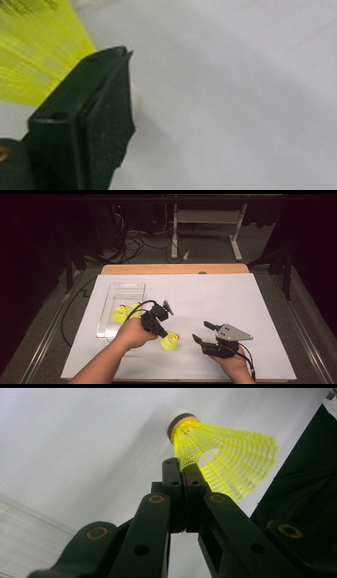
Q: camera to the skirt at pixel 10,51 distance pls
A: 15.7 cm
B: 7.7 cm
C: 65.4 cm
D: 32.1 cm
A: A
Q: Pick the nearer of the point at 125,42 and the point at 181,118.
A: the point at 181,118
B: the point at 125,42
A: A
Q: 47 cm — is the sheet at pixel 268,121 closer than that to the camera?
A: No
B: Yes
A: B
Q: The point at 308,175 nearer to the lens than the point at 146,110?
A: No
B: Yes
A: B
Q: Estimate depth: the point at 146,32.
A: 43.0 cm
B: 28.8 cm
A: B
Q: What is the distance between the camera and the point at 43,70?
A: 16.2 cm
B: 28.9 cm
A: A
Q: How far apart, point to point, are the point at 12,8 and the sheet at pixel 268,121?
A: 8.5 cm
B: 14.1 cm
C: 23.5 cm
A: B
